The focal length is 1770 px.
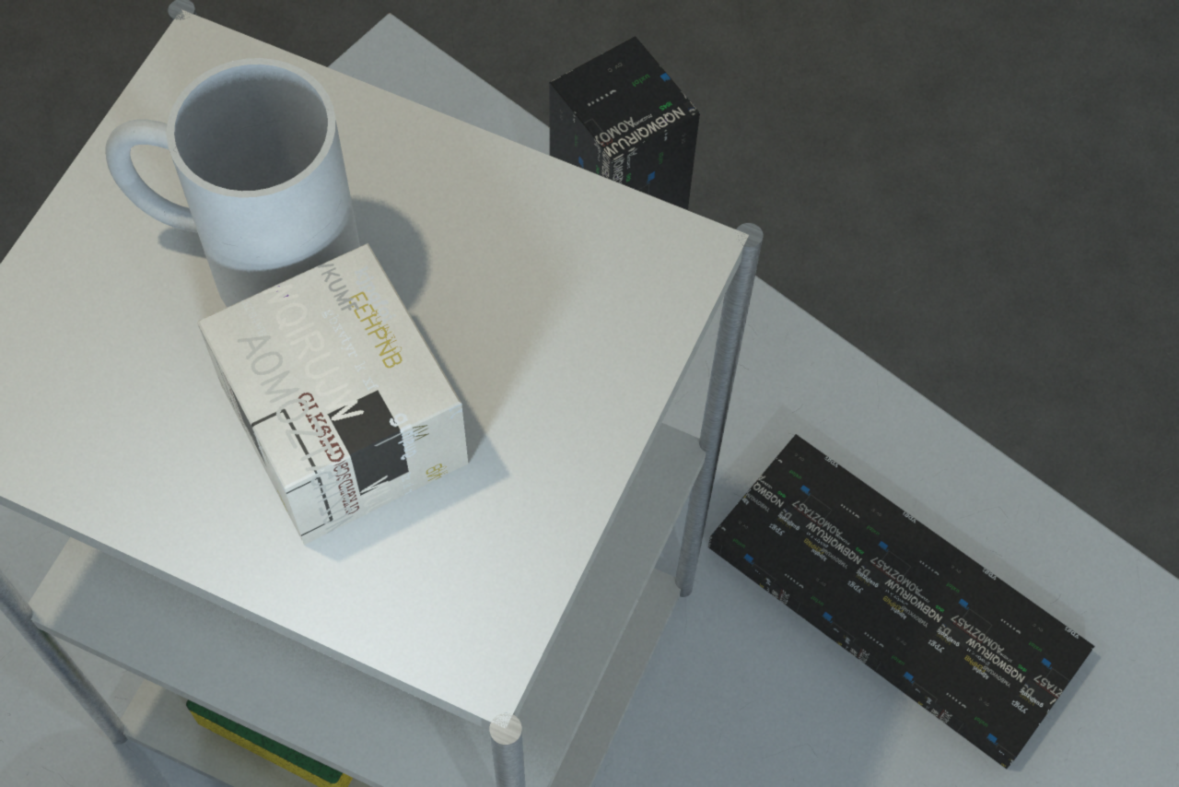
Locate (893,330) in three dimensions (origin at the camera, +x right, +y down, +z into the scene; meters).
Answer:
(0.347, -0.072, 2.011)

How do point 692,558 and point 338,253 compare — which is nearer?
point 338,253

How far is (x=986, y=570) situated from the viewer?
1.191 m

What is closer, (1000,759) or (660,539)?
(660,539)

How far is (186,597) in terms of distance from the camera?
948 millimetres

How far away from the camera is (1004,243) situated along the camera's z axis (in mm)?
2065

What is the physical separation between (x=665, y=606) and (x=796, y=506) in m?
0.115

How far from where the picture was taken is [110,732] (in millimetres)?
1126

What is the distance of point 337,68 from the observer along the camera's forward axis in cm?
139.4

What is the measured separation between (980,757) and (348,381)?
632 mm

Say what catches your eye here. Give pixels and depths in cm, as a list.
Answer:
- mug (249,150): 74.8 cm

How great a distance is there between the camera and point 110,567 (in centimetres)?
95.5

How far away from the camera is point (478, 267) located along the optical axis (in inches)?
30.86

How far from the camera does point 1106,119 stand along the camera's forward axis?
7.040 feet

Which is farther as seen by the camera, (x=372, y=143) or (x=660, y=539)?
(x=660, y=539)

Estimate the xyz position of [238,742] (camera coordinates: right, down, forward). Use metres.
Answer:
(-0.224, 0.223, 1.128)

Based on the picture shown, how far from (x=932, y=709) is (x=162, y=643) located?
0.511 m

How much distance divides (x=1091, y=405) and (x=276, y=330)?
4.742 feet
